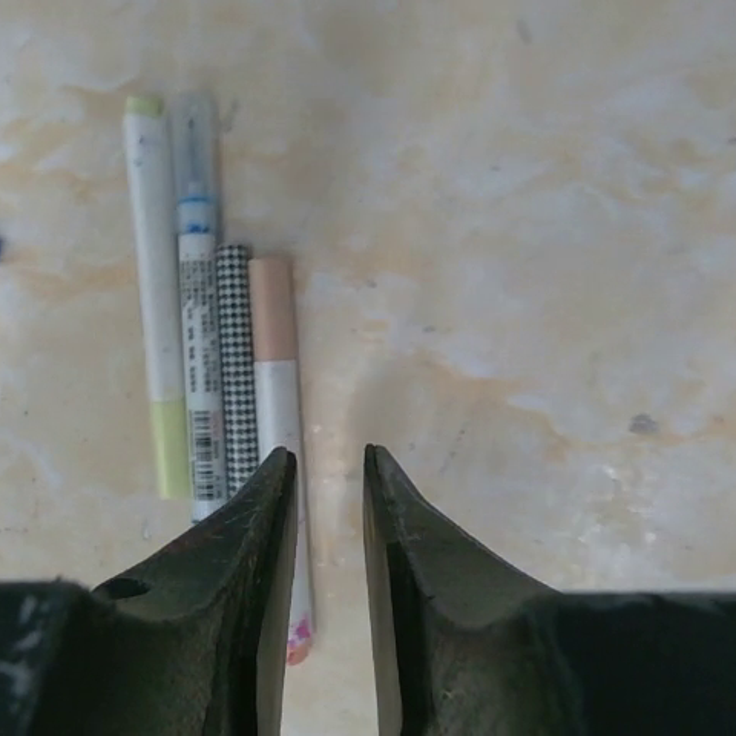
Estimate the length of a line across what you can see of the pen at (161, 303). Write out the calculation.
True size ≈ 12.2 cm
Edge pixels: (142, 97), (179, 499)
Size in the image = √((179 − 142)² + (499 − 97)²) = 404 px
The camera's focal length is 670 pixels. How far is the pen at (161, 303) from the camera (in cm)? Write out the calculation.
Distance = focal length × true size / size in the image = 670 × 12.2 / 404 = 20.2 cm
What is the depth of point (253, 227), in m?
0.205
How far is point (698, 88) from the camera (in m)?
0.185
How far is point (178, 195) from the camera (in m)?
0.197
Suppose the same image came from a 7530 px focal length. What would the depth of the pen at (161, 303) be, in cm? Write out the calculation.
Distance = focal length × true size / size in the image = 7530 × 12.2 / 404 = 227.4 cm
